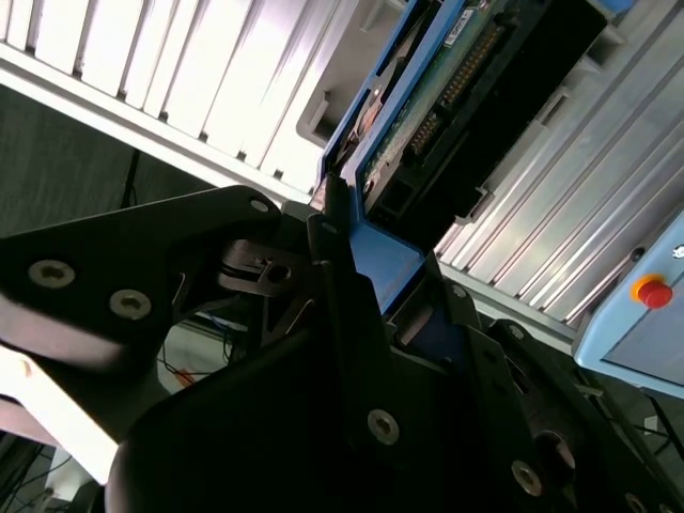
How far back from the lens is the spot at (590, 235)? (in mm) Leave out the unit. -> 470
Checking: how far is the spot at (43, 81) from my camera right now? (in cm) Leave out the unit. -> 38.0
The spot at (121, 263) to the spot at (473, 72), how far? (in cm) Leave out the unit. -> 10.1
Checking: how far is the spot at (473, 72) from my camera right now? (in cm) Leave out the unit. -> 11.6
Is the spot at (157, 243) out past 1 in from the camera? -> Yes
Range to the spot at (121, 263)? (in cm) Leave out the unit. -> 7.5
